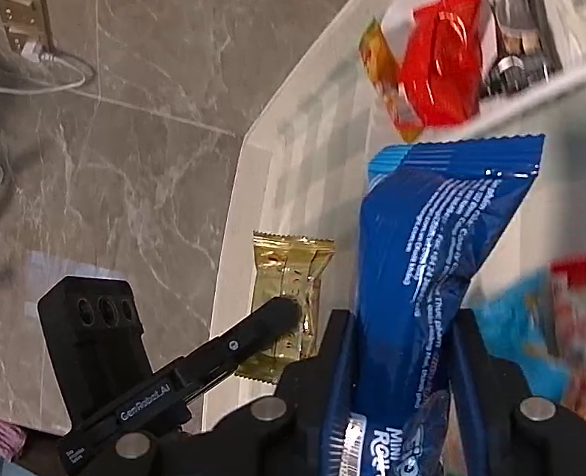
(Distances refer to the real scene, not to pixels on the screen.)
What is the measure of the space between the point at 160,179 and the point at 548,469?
809 mm

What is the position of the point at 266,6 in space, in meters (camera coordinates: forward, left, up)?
(0.488, 0.042, 0.267)

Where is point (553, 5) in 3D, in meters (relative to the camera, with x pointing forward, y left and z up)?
(0.208, -0.146, 0.136)

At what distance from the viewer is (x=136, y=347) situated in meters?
0.306

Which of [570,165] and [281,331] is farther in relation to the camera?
[281,331]

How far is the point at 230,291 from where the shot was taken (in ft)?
2.632

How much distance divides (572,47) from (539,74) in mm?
30

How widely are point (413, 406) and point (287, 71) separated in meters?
0.583

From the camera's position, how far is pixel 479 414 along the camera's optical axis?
0.247 ft

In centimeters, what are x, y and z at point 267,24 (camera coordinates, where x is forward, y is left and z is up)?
(52.3, 4.1, 26.0)

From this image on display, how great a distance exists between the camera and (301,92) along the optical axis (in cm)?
63.9

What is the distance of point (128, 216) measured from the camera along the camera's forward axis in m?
0.776

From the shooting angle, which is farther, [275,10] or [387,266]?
[275,10]

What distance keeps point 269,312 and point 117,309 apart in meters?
0.115

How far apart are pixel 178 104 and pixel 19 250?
385mm

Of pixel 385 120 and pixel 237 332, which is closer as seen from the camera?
pixel 237 332

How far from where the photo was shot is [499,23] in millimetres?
234

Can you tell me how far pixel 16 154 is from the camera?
715mm

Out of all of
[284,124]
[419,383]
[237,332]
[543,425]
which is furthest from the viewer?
[284,124]

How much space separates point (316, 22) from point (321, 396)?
50.3cm

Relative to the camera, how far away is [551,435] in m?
0.063

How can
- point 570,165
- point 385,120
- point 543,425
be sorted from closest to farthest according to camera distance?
point 543,425 < point 570,165 < point 385,120

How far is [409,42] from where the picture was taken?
0.319 metres
